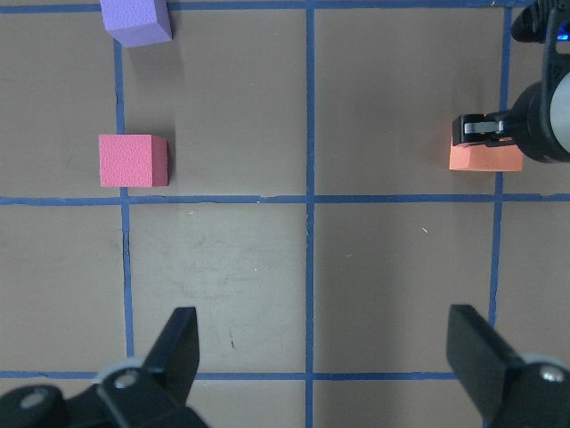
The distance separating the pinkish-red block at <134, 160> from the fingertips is 37.6 centimetres.
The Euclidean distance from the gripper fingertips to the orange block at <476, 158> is 37.5 centimetres.
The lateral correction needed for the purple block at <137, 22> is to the left.
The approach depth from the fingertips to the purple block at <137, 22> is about 33.1 centimetres.
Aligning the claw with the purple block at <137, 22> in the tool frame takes 18.7 centimetres to the left and 17.9 centimetres up.
